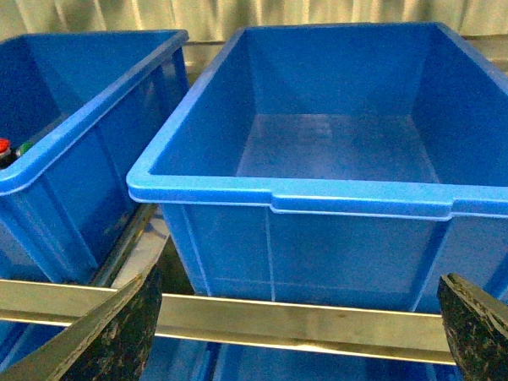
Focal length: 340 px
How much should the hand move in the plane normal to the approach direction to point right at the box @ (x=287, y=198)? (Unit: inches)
It's 0.2 inches to the right and 1.6 inches down in the gripper's frame.
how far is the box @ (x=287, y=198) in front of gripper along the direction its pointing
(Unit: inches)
The box @ (x=287, y=198) is 5.0 inches ahead.
